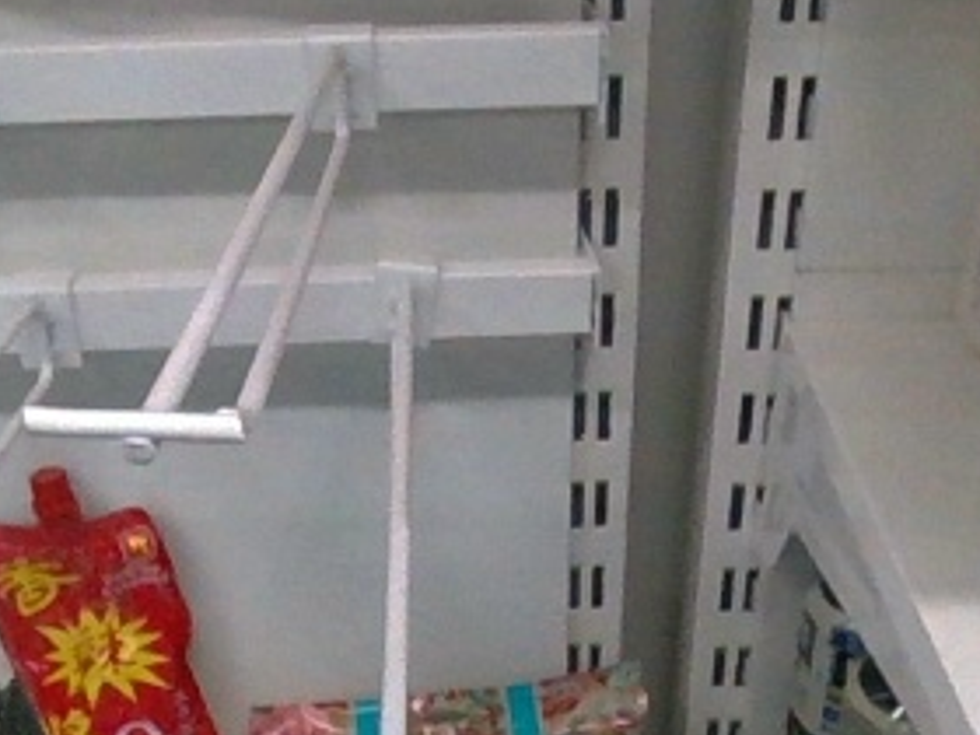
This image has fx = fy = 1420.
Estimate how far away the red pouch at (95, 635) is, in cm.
69.4
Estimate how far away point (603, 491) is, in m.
0.687
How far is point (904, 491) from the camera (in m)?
0.501
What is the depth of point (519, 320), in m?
0.593
